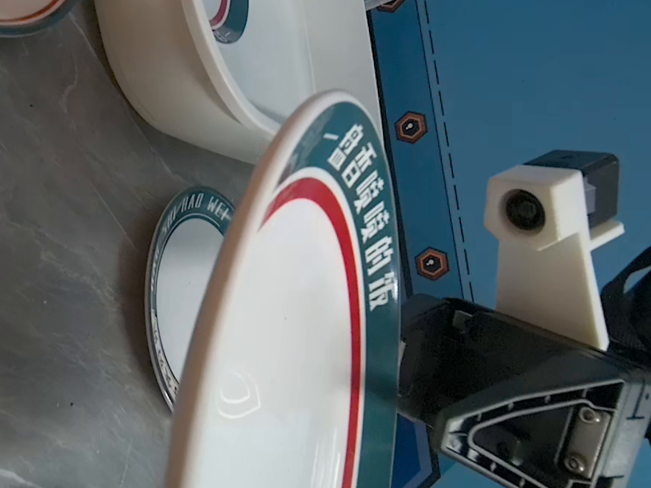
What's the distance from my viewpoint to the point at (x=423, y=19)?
84.0 centimeters.
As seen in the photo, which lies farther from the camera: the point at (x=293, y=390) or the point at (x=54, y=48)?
The point at (x=54, y=48).
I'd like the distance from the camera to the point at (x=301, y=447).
18.5 centimeters.
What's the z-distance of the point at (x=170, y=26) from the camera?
26.9 centimeters.
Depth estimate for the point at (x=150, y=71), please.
29.0 centimeters.
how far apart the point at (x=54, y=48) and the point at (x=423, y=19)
67.6 centimeters.
